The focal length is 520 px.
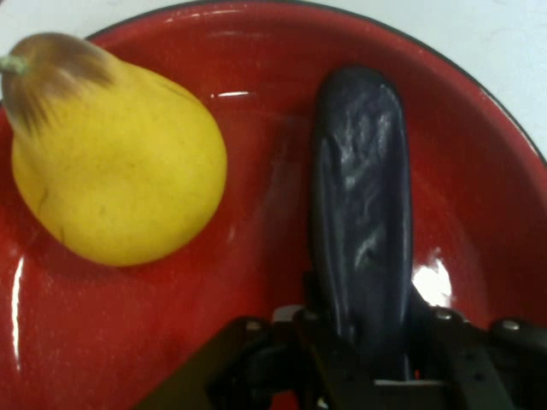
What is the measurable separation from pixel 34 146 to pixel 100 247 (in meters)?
0.038

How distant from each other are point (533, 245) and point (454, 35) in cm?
10.7

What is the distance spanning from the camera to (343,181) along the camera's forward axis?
158mm

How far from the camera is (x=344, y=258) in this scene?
153mm

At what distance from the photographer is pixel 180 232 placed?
0.602 feet

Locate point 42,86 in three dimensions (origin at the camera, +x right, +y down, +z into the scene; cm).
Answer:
(-7.1, -3.6, 16.0)

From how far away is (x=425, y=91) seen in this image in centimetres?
20.7

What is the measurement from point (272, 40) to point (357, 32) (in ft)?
0.113

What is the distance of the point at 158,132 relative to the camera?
0.170m

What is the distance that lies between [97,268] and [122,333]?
0.094 ft

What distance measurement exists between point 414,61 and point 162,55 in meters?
0.100

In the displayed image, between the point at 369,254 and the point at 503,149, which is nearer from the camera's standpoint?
the point at 369,254

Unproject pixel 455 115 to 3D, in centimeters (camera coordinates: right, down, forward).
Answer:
(7.1, -3.5, 20.5)

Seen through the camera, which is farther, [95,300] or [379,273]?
[95,300]

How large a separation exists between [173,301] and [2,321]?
68 mm

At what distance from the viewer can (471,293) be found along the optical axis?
8.35 inches

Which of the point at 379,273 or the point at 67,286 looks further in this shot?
the point at 67,286

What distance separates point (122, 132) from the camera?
0.541 feet

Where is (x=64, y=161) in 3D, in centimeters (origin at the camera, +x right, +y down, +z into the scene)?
(-6.6, -1.3, 16.4)

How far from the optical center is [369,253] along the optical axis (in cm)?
15.4

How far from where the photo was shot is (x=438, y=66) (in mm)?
200
